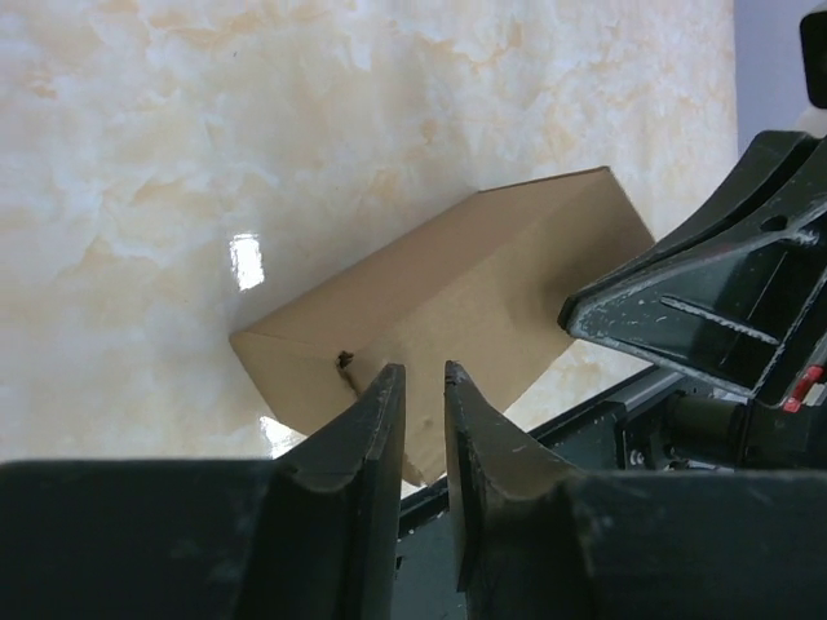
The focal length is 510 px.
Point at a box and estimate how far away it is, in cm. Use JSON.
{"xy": [472, 287], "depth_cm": 19.0}
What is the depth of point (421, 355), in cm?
17.3
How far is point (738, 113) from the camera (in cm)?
62.1
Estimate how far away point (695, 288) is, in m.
0.187
